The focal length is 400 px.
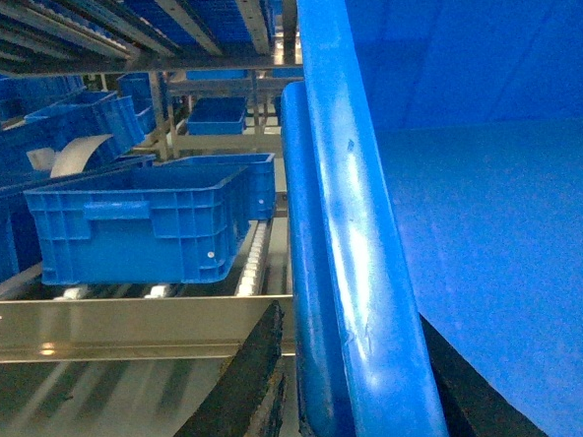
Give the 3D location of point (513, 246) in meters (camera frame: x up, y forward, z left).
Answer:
(-0.018, 0.251, -0.142)

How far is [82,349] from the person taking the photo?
1.907ft

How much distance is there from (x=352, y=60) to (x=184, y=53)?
1.337 metres

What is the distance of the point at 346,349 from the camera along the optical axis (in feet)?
0.237

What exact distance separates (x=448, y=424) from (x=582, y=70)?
10.49 inches

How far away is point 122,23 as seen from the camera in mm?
914

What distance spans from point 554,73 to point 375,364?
25.9 cm

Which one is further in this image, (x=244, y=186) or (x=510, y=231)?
(x=244, y=186)

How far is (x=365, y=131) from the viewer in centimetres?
10.0

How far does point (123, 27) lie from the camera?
0.951 metres

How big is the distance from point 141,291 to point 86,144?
53.7 centimetres

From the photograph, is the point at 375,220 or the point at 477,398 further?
the point at 375,220

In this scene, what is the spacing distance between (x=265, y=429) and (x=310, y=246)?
4.1 centimetres

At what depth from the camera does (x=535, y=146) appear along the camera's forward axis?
28.3cm

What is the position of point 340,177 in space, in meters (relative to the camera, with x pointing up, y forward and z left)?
(0.010, 0.093, -0.011)

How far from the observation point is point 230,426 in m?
0.064

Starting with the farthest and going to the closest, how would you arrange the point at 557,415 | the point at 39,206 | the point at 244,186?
the point at 244,186 > the point at 39,206 > the point at 557,415

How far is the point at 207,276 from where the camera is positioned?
65.7 centimetres

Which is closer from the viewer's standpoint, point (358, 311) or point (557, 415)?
point (358, 311)

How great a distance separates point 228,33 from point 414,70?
103.1 centimetres

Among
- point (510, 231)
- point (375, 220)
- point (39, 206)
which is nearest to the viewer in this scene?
point (375, 220)

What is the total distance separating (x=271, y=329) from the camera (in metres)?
0.086

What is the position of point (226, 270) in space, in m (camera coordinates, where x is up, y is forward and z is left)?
(-0.089, 0.680, 0.111)
